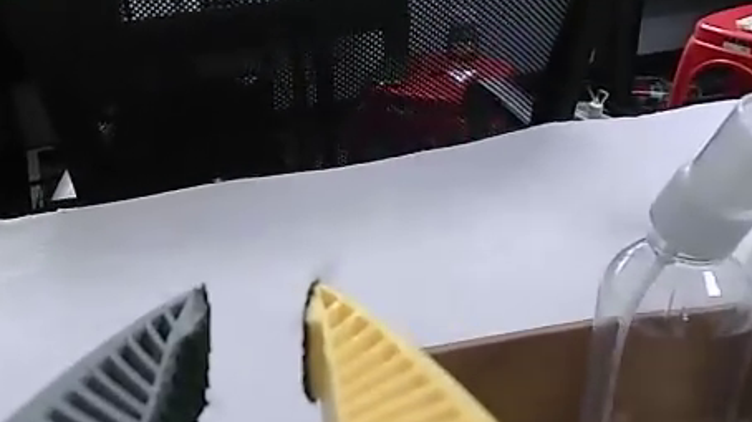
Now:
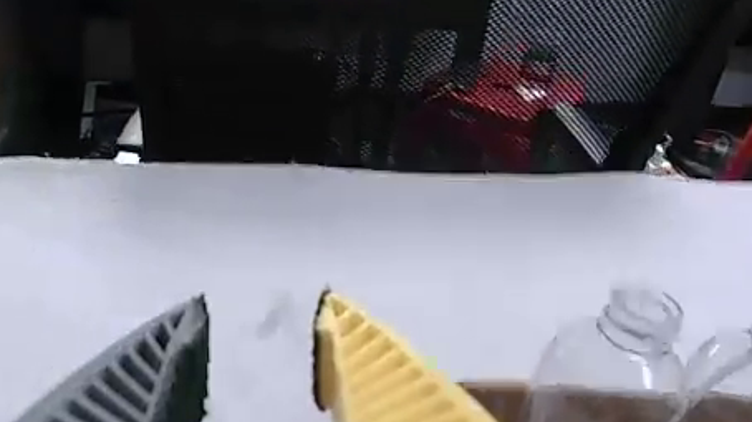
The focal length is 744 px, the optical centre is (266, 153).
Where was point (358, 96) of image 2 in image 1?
[291, 107]
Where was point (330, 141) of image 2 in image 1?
[273, 157]
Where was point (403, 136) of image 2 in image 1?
[343, 138]
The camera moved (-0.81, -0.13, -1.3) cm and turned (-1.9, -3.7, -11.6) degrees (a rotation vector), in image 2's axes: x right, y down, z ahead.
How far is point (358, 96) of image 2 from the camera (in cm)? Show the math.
Match in image 1: (291, 107)
Lens distortion: small
Without the rotation = (291, 107) rotated by (1.9, 3.7, 11.6) degrees = (350, 93)
Parallax in x = 350 − 358 = -8 px, too small to triangulate
Depth ≈ 65.7 cm
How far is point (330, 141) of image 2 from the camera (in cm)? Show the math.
Match in image 1: (273, 157)
Lens distortion: small
Without the rotation = (273, 157) rotated by (1.9, 3.7, 11.6) degrees = (322, 139)
Parallax in x = 322 − 330 = -8 px, too small to triangulate
Depth ≈ 68.0 cm
